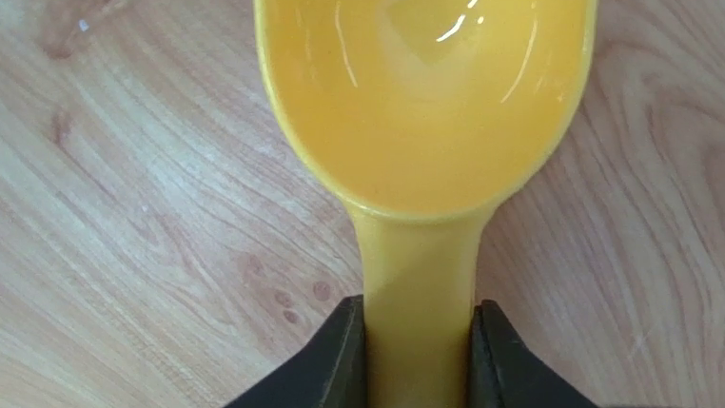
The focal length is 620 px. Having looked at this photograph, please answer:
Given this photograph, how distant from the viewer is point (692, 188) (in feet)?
0.472

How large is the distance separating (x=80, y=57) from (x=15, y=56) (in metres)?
0.017

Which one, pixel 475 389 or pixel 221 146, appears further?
pixel 221 146

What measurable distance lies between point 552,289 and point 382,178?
6.5 centimetres

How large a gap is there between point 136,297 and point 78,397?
0.037 meters

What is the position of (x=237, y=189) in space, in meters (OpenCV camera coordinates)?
(-0.031, -0.003, 0.161)

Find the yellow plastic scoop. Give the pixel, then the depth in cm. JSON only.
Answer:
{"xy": [428, 30], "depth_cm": 12.0}

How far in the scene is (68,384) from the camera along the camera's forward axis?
0.586 ft

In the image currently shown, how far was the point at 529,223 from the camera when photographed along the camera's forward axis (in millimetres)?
151

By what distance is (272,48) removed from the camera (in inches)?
4.53

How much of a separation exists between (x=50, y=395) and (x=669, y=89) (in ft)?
0.609

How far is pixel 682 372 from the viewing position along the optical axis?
0.499ft

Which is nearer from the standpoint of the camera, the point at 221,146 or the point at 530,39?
the point at 530,39

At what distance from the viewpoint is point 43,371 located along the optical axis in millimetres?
179

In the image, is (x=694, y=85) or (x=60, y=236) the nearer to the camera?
(x=694, y=85)

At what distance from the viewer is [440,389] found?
123mm

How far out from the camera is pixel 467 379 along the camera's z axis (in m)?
0.125

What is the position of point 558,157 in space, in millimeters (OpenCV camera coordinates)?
(48, -11, 147)
